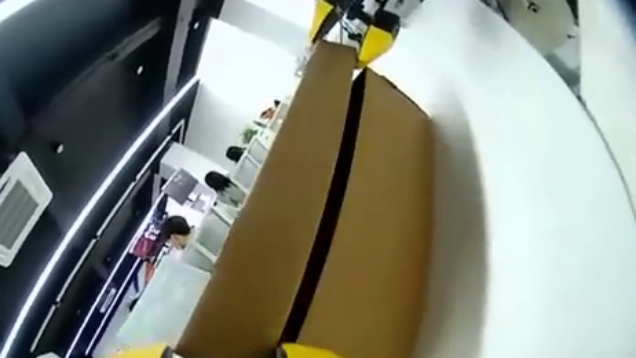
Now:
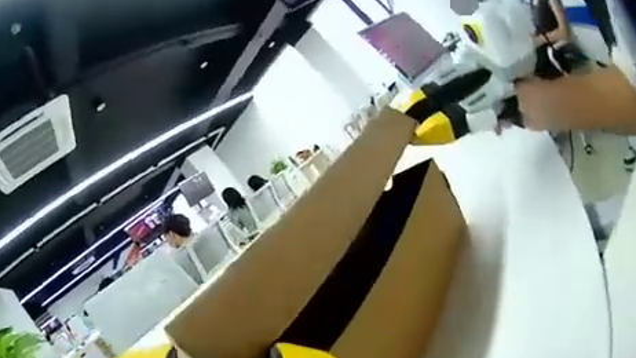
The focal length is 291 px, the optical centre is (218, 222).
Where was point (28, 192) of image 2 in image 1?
[26, 255]
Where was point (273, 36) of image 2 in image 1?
[194, 17]
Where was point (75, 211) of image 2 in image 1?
[78, 254]
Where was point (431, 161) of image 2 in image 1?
[367, 70]
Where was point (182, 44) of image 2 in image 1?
[111, 59]
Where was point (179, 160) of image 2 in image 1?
[154, 166]
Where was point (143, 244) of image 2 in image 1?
[153, 257]
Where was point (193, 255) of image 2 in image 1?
[201, 248]
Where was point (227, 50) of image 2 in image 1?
[157, 47]
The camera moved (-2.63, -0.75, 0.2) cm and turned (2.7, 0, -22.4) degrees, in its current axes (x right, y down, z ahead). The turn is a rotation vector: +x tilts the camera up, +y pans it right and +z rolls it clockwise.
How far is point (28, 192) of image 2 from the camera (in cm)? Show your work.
In image 1: (26, 255)
Lens distortion: too large to triangulate
Depth by eye ≈ 287.0 cm
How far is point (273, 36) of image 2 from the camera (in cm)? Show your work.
In image 1: (194, 17)
Lens distortion: too large to triangulate
Depth by eye ≈ 406.1 cm
